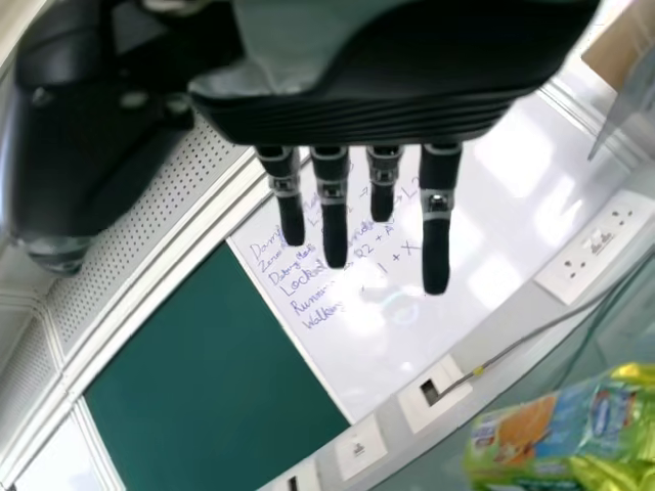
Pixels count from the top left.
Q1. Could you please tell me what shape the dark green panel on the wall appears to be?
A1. The dark green panel looks rectangular, though it is tilted in this view.

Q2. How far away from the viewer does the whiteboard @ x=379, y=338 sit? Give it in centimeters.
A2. 65.7

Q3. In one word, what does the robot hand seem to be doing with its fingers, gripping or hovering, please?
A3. Hovering

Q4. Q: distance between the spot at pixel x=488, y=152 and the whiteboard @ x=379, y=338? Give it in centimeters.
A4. 38.5

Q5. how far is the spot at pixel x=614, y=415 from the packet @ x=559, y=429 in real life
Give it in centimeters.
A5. 2.2

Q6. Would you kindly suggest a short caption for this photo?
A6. Black robotic hand in front of a whiteboard

